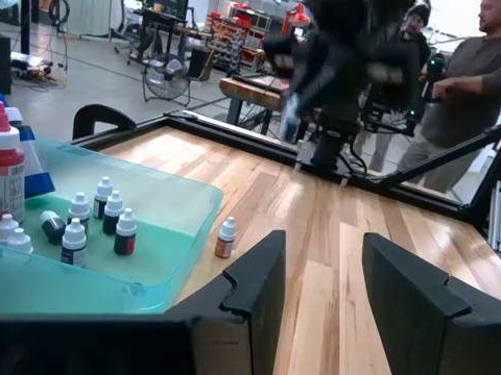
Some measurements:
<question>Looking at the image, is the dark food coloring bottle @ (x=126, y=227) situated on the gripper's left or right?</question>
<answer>Left</answer>
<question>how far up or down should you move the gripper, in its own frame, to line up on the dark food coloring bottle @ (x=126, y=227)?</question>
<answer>Down 0.089 metres</answer>
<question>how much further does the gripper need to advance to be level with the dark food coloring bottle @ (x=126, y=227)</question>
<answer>Approximately 0.198 metres</answer>
